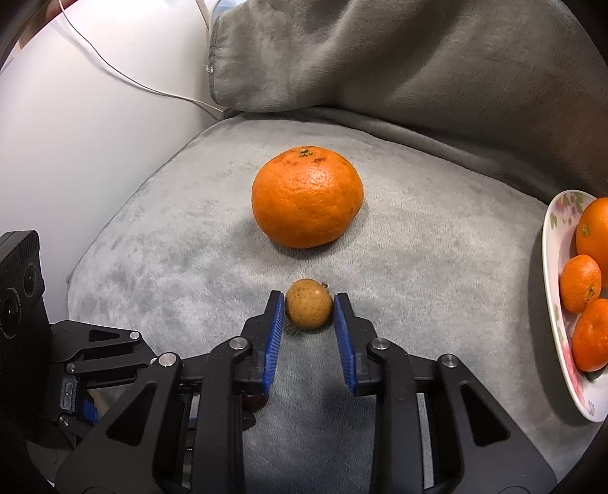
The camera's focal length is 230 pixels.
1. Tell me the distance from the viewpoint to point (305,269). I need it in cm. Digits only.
15.2
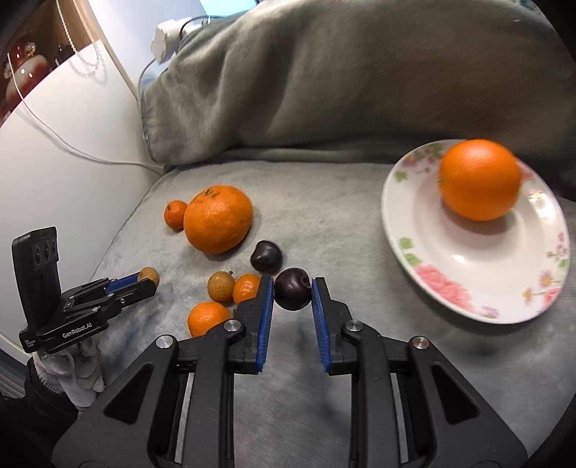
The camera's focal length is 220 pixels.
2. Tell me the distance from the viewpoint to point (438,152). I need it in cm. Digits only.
17.1
